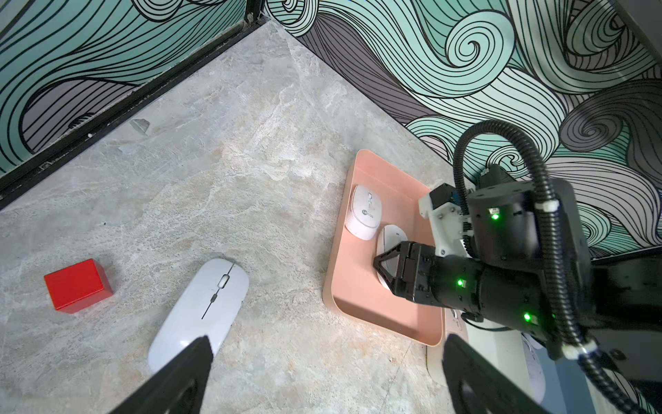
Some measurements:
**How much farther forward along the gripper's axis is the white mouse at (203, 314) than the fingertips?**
Around 9.7 cm forward.

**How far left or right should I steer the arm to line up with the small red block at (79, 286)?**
I'd say 20.6 cm left.

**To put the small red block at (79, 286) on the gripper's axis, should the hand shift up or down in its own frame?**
Move down.

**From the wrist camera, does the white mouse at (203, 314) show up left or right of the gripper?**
That's left.

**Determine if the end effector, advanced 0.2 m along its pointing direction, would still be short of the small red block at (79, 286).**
no

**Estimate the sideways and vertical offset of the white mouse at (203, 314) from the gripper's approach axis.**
Move 12.0 cm left and 9.8 cm down.

